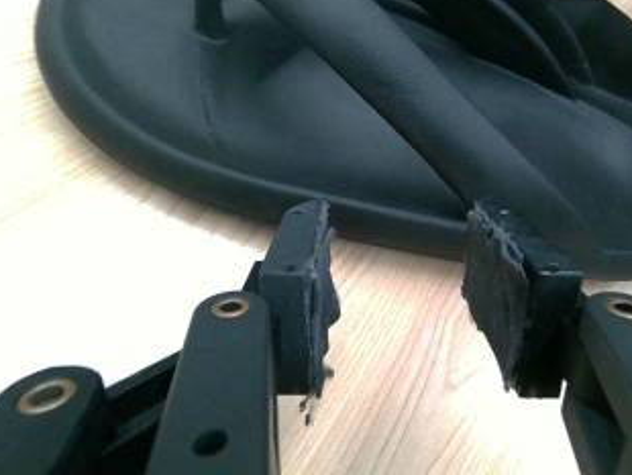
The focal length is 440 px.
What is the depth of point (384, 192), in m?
0.158
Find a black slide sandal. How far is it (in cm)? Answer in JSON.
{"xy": [227, 115], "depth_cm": 15.7}
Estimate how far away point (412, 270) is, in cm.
17.7
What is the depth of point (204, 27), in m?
0.168
